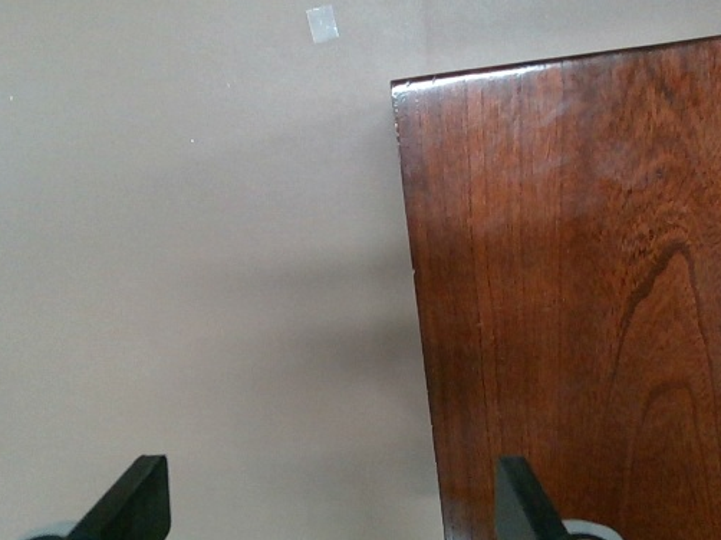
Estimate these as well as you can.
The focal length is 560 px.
Tell me how far into the scene the box at (621, 298) sits, measured from the camera. Round it. 13 inches
what is distance of the point at (338, 536) to the camera
Round it. 25 inches
Say the depth of the point at (611, 313). Round it. 13 inches
